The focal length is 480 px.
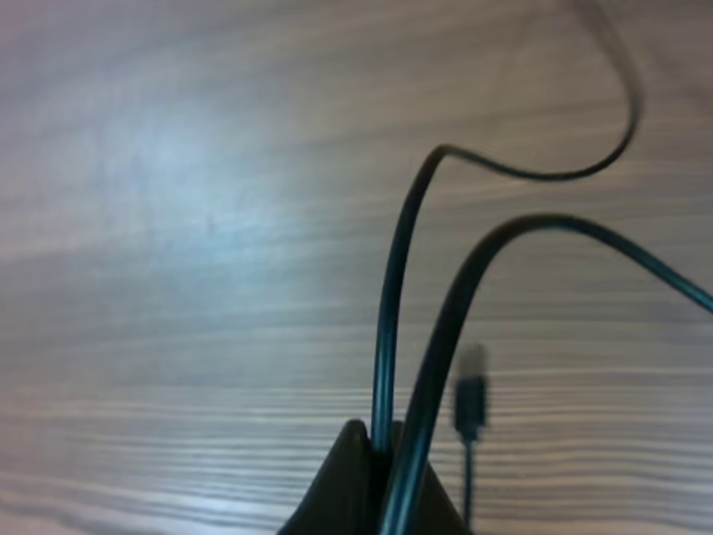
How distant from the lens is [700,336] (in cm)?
29.0

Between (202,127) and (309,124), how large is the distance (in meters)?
0.092

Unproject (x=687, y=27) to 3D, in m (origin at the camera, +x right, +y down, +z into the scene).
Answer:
(0.203, -0.148, 0.284)

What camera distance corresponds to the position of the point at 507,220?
322 mm

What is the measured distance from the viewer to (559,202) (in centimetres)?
31.1

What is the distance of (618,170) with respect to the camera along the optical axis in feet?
0.982

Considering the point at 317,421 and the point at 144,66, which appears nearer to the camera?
the point at 317,421

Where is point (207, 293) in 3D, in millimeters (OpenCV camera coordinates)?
(-120, 21, 395)

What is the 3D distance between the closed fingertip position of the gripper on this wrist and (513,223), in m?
0.256

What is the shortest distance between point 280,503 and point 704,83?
16.47 inches

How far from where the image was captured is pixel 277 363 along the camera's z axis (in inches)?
14.91

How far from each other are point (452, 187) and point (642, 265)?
132 millimetres

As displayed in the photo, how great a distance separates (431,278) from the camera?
1.113 ft

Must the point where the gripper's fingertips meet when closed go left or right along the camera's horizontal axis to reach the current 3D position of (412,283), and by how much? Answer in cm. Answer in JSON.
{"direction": "right", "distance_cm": 3.6}

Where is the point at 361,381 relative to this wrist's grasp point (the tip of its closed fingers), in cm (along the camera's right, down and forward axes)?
(0.0, 5.0, 26.4)

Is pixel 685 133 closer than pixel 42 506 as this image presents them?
Yes

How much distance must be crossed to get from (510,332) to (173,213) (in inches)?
11.05

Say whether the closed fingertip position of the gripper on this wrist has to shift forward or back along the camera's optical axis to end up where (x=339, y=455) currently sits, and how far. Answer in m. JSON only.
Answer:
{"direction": "back", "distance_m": 0.019}

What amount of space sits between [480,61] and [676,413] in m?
0.264

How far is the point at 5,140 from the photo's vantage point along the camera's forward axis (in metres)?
0.452

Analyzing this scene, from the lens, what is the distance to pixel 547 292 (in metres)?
0.316

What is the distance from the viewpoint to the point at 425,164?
13.26 inches

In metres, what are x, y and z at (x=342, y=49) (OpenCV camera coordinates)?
(-0.010, -0.159, 0.351)

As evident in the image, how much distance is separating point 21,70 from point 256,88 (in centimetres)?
23.8

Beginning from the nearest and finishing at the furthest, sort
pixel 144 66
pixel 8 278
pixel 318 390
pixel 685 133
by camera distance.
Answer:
pixel 685 133 → pixel 318 390 → pixel 144 66 → pixel 8 278

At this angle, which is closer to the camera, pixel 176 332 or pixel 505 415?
pixel 505 415

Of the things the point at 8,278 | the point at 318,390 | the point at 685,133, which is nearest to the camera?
the point at 685,133
